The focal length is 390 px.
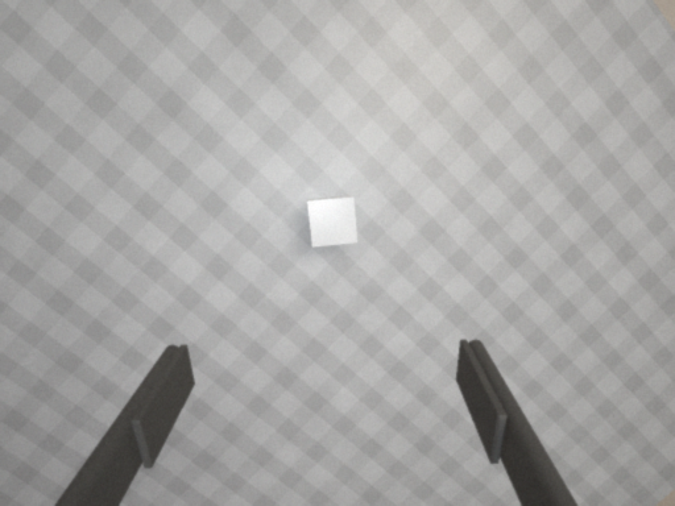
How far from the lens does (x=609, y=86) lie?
325 mm

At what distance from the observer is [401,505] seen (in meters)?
0.387

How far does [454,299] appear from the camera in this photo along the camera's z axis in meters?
0.350

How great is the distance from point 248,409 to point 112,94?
11.27 inches

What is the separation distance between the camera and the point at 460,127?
0.322m

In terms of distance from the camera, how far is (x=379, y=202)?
32.8 cm

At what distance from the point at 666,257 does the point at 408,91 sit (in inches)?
11.32

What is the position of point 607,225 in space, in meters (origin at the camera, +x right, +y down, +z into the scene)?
(0.244, -0.024, 0.349)

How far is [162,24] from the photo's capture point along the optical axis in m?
0.289

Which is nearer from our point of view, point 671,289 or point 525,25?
point 525,25

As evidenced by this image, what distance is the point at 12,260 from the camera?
313mm

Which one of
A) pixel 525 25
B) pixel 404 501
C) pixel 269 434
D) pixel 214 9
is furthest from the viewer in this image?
pixel 404 501

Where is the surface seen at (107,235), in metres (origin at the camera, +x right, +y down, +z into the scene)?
(-0.188, -0.015, 0.315)

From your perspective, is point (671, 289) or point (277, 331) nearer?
point (277, 331)

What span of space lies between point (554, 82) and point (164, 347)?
0.401 metres

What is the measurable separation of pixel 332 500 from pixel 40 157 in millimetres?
398

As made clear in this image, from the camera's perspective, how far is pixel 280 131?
31.1 cm
